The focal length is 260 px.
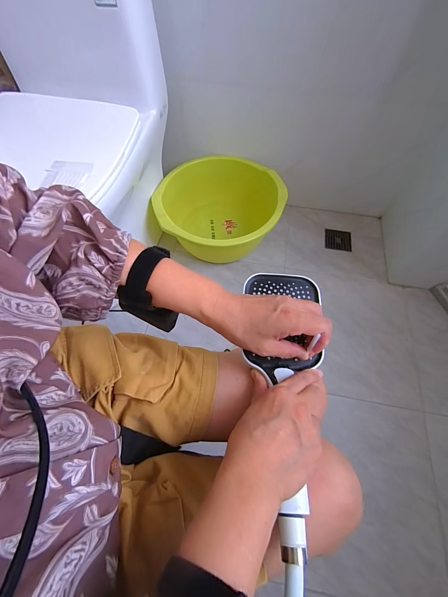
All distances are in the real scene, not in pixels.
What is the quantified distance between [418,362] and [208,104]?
1.022m

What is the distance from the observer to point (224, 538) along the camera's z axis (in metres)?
0.176

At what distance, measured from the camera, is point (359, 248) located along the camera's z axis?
0.975 m

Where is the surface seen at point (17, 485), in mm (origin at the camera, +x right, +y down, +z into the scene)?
(-138, 125, 177)

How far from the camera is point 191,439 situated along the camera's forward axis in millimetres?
328

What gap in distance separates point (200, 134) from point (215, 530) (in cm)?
106.6

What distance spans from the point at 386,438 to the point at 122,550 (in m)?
0.704

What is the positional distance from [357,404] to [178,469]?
619 mm

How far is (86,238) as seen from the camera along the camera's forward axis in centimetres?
24.8

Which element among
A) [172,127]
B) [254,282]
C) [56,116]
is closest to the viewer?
[254,282]

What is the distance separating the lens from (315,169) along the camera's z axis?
3.258ft

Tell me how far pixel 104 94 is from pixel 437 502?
1311mm

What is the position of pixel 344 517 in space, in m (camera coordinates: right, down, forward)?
(0.114, 0.207, 0.249)

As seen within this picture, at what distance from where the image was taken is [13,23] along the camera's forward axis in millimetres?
588

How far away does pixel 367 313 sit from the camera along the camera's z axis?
0.853m

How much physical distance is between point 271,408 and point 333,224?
97.9 centimetres

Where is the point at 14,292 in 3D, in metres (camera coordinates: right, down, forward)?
(-0.164, -0.005, 0.207)

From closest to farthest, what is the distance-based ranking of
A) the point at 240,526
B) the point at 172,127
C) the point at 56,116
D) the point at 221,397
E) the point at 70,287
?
the point at 240,526, the point at 70,287, the point at 221,397, the point at 56,116, the point at 172,127

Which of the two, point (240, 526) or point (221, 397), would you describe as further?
point (221, 397)

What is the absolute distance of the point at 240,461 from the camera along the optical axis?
8.44 inches

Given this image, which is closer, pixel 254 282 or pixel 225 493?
pixel 225 493

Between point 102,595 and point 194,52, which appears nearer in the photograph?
point 102,595

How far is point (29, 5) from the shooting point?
55.6 centimetres
